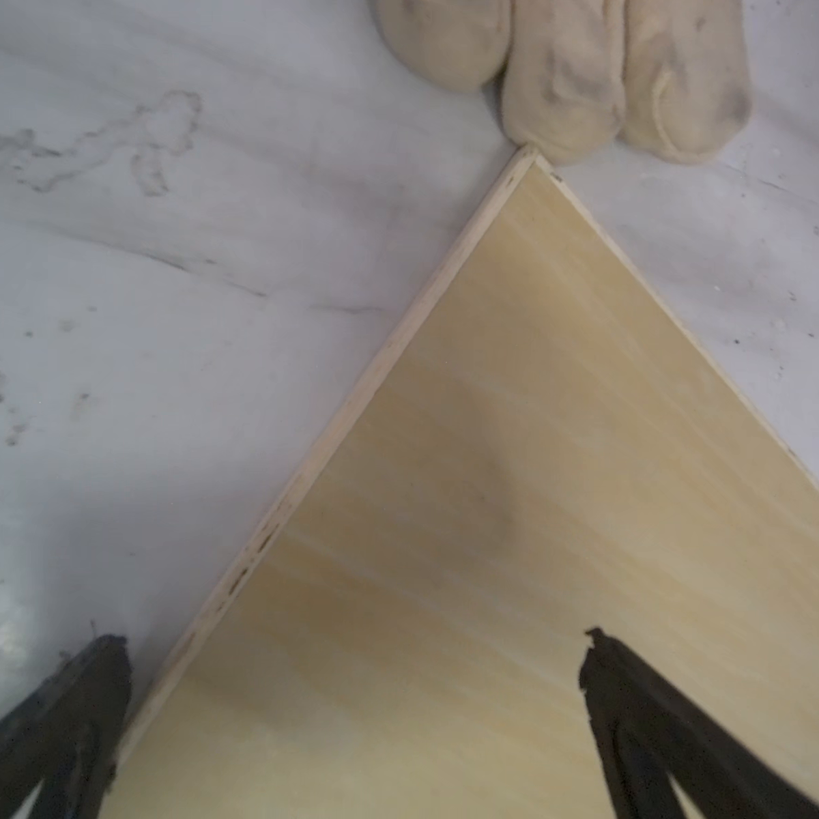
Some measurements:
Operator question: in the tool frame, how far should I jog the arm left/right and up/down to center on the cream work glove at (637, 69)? Right: 7.0 cm, up: 10.6 cm.
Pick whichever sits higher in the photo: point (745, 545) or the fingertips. Point (745, 545).
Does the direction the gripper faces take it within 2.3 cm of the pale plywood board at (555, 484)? No.
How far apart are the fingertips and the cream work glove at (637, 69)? 15.0 cm.
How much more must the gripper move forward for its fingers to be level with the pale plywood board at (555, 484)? 4.3 cm.
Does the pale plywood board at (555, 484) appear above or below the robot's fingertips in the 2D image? Above.
